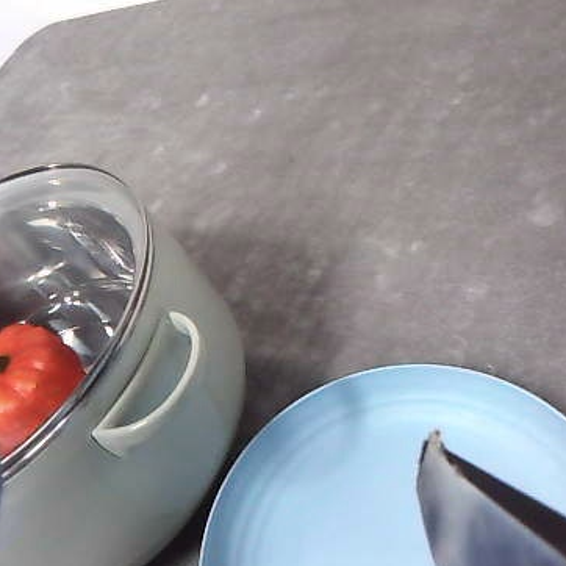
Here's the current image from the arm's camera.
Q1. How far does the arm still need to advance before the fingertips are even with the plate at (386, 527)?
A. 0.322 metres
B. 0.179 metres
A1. B. 0.179 metres

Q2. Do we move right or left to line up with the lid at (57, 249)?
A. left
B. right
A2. A. left

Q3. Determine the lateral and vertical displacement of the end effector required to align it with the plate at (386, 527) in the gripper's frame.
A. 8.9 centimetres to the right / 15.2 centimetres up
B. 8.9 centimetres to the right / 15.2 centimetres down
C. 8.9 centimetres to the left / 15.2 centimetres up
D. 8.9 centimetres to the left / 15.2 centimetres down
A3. B. 8.9 centimetres to the right / 15.2 centimetres down

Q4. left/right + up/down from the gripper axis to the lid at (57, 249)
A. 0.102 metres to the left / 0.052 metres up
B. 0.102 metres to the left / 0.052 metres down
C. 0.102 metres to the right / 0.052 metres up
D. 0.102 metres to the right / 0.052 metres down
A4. B. 0.102 metres to the left / 0.052 metres down

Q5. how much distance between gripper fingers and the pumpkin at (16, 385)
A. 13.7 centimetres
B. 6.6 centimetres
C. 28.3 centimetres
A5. C. 28.3 centimetres

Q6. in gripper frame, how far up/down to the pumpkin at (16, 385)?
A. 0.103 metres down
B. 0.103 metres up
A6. A. 0.103 metres down

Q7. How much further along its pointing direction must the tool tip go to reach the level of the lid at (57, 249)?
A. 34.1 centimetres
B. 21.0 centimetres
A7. A. 34.1 centimetres

